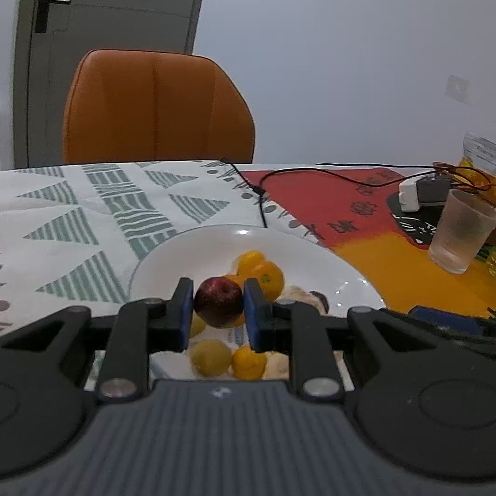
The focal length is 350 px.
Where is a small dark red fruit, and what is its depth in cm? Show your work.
Pixel: (219, 299)
Edges: (201, 318), (236, 283)
Size in pixels = sqrt((236 - 201)^2 + (318 - 283)^2) = 49 px
True size ≈ 2.0 cm
Depth = focal length * true size / size in pixels = 350 * 2.0 / 49 = 14.3 cm
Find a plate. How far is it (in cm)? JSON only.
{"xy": [199, 253], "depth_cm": 30.9}
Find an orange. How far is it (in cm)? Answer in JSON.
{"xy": [248, 365], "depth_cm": 19.5}
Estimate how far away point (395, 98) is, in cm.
81.1
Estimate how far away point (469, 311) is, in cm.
34.1
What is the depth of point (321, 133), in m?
1.07
